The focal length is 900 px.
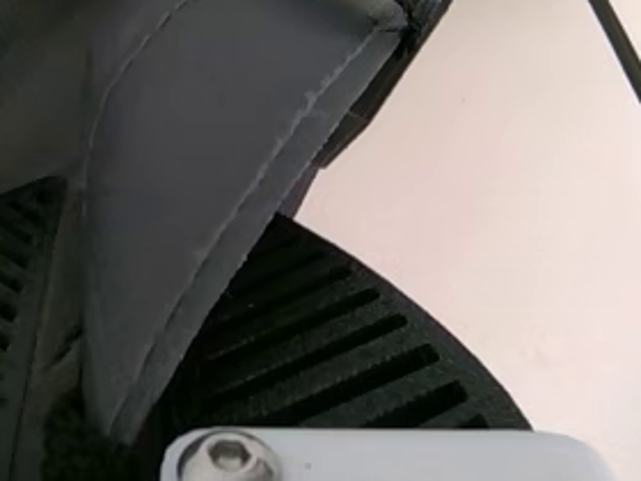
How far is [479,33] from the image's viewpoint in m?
0.520

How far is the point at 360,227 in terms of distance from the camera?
443mm

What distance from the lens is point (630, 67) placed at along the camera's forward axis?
22.86 inches

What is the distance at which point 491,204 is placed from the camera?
488 millimetres

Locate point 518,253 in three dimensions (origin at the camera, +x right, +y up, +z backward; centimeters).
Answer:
(10.1, -0.5, -48.9)

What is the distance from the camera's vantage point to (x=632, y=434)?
496mm

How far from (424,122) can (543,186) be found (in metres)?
0.080

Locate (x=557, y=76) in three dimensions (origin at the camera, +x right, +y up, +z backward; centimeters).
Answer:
(13.8, 9.7, -54.3)

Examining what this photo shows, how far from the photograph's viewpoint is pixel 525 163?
20.06 inches

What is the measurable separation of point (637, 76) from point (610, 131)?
0.180ft

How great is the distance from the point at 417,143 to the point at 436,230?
0.047m

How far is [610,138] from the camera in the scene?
0.551 meters

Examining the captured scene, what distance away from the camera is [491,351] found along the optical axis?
1.525 ft

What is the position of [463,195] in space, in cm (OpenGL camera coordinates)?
(7.3, 2.4, -48.1)

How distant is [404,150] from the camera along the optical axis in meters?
0.469
